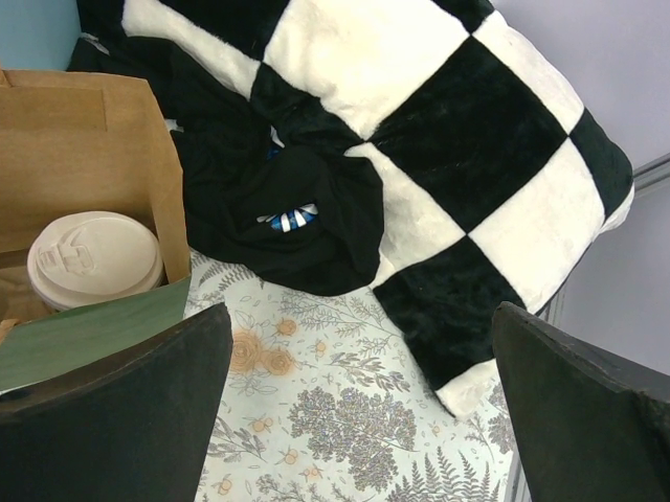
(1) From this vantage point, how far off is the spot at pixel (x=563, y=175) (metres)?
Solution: 0.470 metres, roughly.
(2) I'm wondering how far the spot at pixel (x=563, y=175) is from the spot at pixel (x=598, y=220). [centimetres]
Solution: It's about 9.1 centimetres.
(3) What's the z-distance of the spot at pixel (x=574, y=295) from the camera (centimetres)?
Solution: 71.2 centimetres, roughly.
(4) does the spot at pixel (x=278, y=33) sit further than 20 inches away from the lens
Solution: no
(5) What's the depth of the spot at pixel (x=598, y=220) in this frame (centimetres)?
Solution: Around 51.4 centimetres.
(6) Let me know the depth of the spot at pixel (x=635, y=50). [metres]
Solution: Looks like 0.548 metres.
